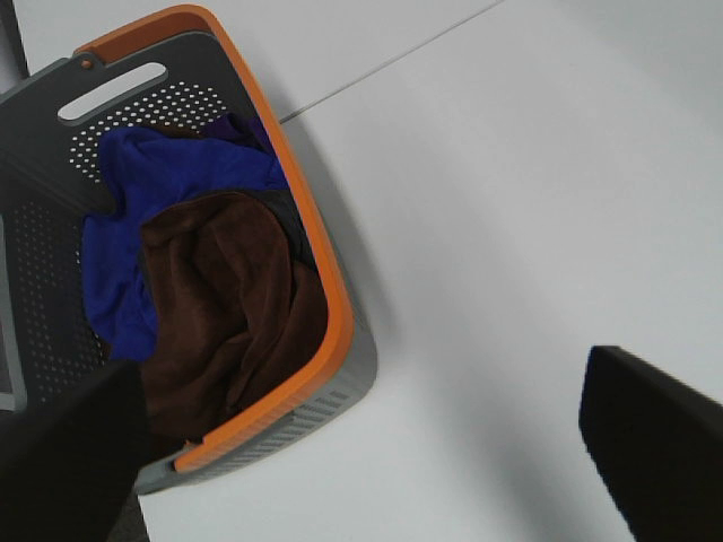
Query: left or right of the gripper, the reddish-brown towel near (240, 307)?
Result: left
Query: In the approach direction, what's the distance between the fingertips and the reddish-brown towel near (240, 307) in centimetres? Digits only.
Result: 35.7
